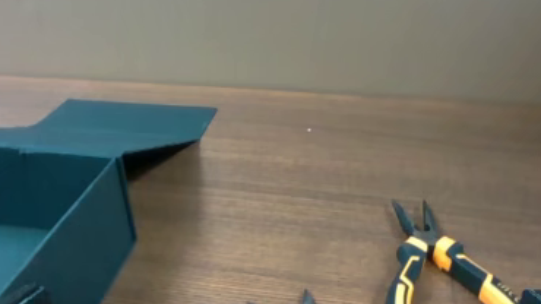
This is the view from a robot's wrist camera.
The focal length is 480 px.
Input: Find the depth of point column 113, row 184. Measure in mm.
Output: Depth: 340 mm.
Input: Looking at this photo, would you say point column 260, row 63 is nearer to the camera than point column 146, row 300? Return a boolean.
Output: false
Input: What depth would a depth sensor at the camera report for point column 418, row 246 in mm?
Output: It's 348 mm away.
